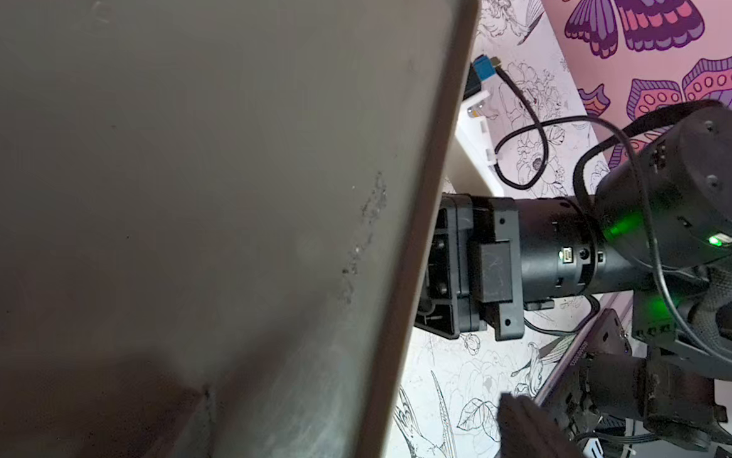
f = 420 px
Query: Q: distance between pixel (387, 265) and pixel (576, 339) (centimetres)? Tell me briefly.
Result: distance from pixel (387, 265) to pixel (576, 339) is roughly 49.8 centimetres
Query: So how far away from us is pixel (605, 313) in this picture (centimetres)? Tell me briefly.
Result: Pixel (605, 313) is at a depth of 58.9 centimetres.
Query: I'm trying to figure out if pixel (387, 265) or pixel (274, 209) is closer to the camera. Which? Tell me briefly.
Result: In the comparison between pixel (387, 265) and pixel (274, 209), the closer to the camera is pixel (274, 209).
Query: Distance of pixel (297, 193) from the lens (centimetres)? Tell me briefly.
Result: The depth of pixel (297, 193) is 12.3 centimetres.
